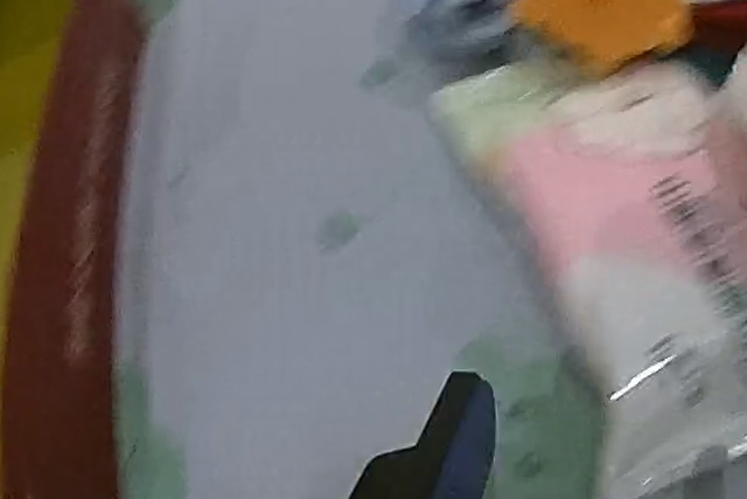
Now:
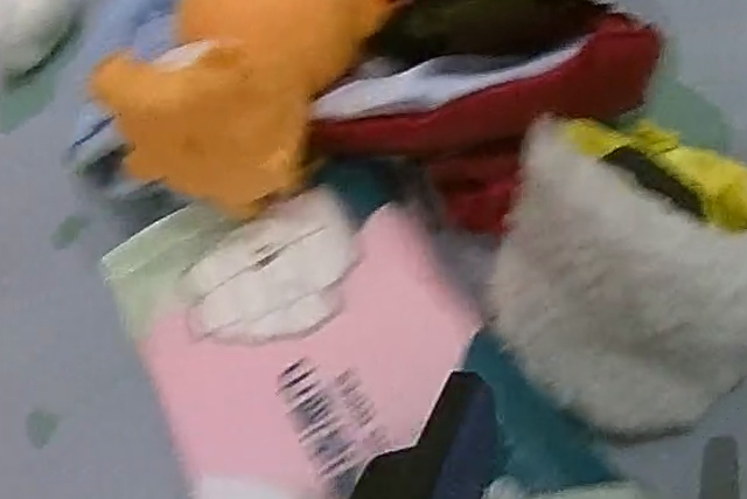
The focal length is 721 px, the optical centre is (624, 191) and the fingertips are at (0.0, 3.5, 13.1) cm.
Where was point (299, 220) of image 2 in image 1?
[662, 78]
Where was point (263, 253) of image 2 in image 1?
[632, 96]
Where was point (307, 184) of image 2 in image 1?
[675, 51]
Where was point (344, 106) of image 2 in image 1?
out of view
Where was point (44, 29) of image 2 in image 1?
out of view
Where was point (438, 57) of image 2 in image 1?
out of view
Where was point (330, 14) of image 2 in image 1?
out of view
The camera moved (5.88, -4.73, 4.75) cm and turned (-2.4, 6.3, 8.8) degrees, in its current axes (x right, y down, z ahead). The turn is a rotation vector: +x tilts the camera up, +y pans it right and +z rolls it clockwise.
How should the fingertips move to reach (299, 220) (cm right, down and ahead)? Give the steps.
Match in image 1: (662, 78)
Lens distortion: too large to triangulate
Depth by eye ~ 15.8 cm
Right of the camera ~ -7.7 cm
Down from the camera ~ 0.7 cm
Offset = (right, down, depth) - fingertips = (-7.7, 0.7, 15.8) - (0.0, 3.5, 13.1) = (-7.7, -2.8, 2.7) cm
Is that point where the fingertips would close? no
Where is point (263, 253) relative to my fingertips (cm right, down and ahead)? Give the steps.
Match in image 1: (632, 96)
Lens distortion: too large to triangulate
Depth by eye ~ 15.3 cm
Right of the camera ~ -8.5 cm
Down from the camera ~ 1.4 cm
Offset = (right, down, depth) - fingertips = (-8.5, 1.4, 15.3) - (0.0, 3.5, 13.1) = (-8.5, -2.1, 2.2) cm
Is that point where the fingertips would close? no
